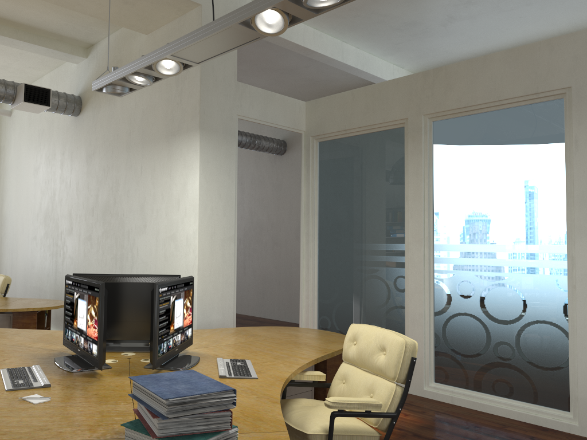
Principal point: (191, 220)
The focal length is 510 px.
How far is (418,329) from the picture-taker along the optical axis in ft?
17.4

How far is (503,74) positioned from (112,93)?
3.68 meters

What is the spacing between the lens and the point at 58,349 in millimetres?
3705

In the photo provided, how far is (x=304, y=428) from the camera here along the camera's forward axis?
2852 millimetres

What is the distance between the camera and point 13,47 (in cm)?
725

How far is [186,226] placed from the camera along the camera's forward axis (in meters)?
5.56

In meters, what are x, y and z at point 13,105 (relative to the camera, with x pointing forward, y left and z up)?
(7.12, 2.50, 1.60)

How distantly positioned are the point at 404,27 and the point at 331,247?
3098 mm

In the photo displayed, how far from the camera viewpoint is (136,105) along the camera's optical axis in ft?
21.2

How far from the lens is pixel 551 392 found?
14.6 feet

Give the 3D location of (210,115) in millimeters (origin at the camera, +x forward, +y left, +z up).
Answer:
(5564, -199, 1145)

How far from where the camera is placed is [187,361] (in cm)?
334

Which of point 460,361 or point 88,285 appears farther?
point 460,361

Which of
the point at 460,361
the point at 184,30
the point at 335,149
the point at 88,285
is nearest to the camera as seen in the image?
the point at 88,285

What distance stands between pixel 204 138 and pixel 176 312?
8.62ft

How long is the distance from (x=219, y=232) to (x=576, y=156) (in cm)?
330

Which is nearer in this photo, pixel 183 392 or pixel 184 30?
pixel 183 392

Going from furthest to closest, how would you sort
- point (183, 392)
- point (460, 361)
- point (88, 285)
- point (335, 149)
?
1. point (335, 149)
2. point (460, 361)
3. point (88, 285)
4. point (183, 392)

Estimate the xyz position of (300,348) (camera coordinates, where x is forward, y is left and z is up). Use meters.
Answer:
(3.93, -0.84, -0.99)

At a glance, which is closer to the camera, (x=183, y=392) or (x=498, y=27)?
(x=183, y=392)

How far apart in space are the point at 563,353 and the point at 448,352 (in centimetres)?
98

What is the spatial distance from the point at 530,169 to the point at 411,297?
5.46 ft

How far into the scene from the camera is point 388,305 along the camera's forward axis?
5670 millimetres
